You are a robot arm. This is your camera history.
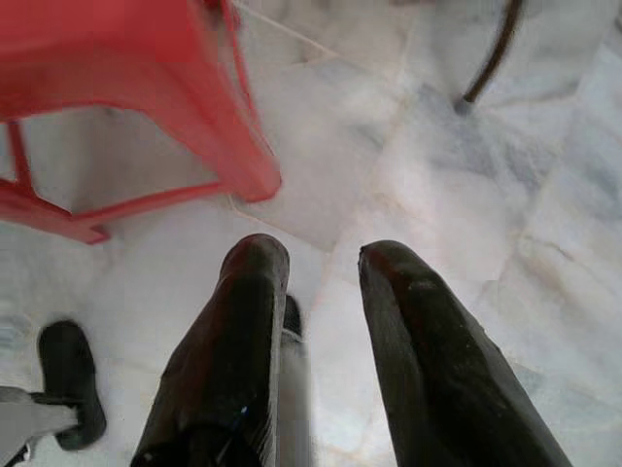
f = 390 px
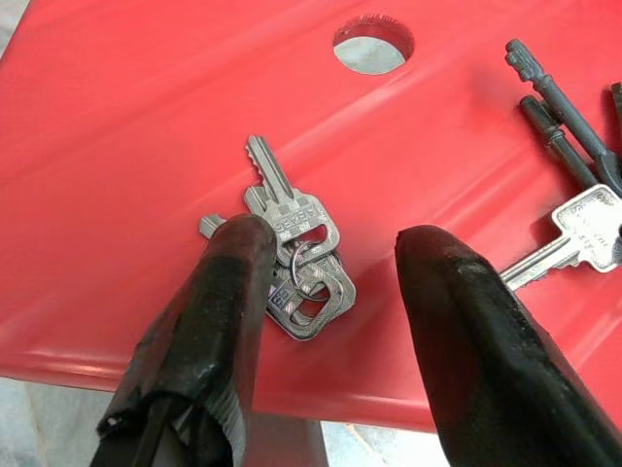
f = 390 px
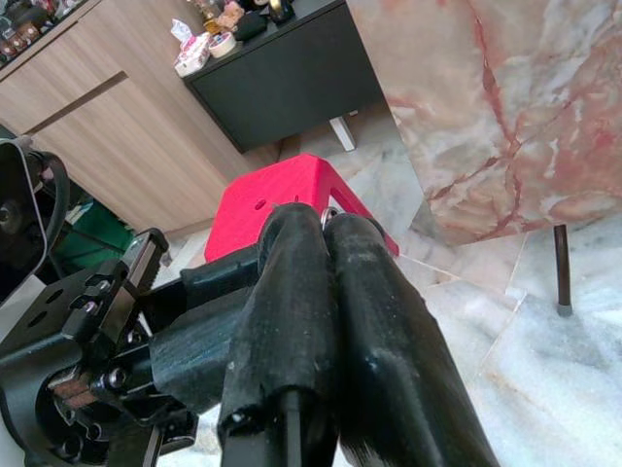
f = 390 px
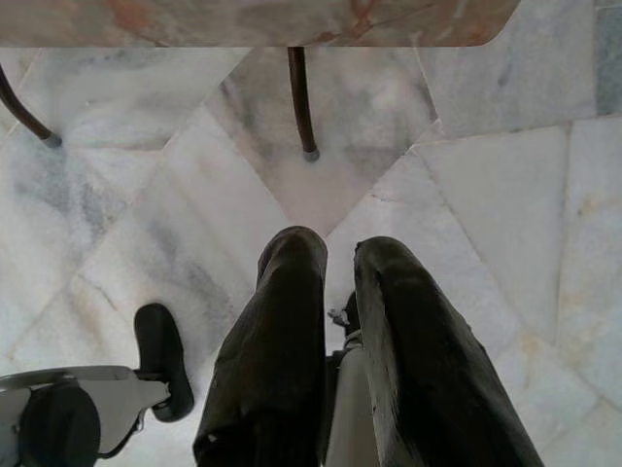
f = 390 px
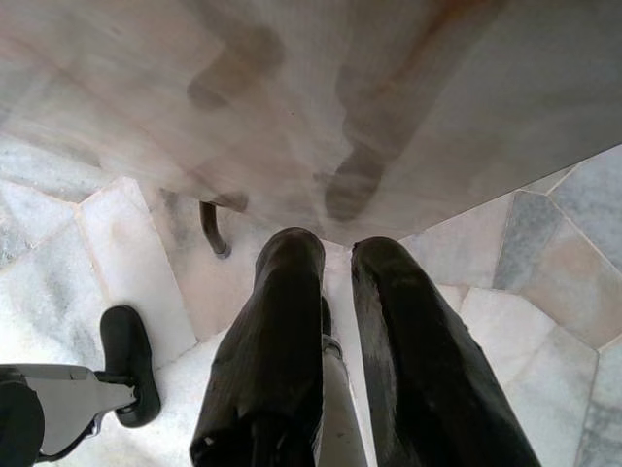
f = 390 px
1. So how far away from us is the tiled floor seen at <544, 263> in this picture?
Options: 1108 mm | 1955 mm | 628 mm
628 mm
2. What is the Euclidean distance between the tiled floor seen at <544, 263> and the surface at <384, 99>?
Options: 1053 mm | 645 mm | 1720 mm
645 mm
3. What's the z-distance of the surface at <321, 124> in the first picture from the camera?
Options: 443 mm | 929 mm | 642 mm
642 mm
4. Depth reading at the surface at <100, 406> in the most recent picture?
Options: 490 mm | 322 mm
490 mm
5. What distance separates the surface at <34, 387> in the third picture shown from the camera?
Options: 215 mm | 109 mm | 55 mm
109 mm
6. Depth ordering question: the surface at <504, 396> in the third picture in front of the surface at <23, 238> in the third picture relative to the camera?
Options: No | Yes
No
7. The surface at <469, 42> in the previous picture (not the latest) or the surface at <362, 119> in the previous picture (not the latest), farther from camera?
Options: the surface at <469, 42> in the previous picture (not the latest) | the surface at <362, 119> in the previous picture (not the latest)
the surface at <362, 119> in the previous picture (not the latest)
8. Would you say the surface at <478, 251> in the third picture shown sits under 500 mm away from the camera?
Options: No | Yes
No
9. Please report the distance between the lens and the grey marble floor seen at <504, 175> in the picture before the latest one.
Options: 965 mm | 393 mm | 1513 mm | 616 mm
616 mm
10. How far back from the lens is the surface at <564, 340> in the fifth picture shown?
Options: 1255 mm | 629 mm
629 mm
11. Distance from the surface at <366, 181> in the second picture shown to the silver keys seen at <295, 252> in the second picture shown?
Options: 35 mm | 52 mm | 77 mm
35 mm
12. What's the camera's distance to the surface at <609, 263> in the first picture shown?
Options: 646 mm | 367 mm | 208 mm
646 mm
